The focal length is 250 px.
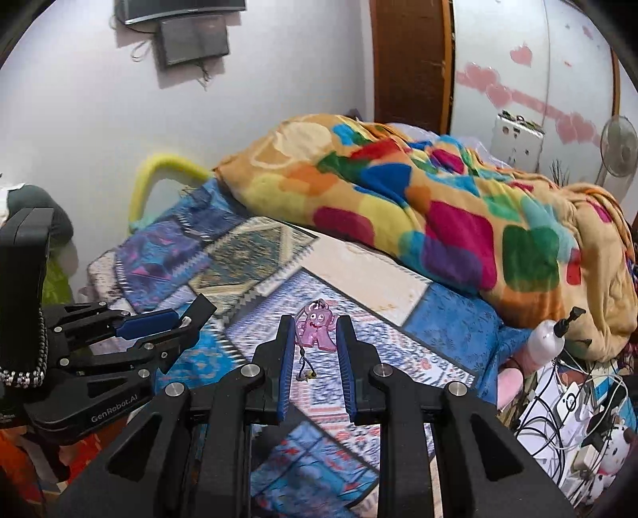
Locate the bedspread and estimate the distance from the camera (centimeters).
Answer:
(399, 347), 30.5 centimeters

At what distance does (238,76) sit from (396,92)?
1.809 m

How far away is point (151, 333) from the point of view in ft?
0.529

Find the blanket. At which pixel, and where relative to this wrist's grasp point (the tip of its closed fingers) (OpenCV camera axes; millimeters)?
(439, 207), offset (243, -144, 288)

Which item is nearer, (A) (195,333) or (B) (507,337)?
(A) (195,333)

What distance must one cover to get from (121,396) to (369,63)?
10.100 feet

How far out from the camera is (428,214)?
0.430m

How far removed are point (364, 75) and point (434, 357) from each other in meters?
2.945

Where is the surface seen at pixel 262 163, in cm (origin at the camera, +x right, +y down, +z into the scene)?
(-14.2, -29.0, 66.1)

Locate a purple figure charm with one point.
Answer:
[317,325]

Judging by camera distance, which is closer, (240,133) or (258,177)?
(258,177)

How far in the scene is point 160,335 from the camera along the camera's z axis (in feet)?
0.469

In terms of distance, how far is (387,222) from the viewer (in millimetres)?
460

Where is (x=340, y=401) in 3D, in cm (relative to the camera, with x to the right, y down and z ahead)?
(3.5, 16.6, 26.3)

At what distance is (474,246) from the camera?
36.4cm

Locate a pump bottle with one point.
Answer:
[552,339]

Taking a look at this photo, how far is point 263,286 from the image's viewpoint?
0.404 meters

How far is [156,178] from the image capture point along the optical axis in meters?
1.029

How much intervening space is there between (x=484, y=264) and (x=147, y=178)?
4.360 feet

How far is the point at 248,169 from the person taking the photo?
666 mm

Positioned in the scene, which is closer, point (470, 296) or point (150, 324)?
point (150, 324)
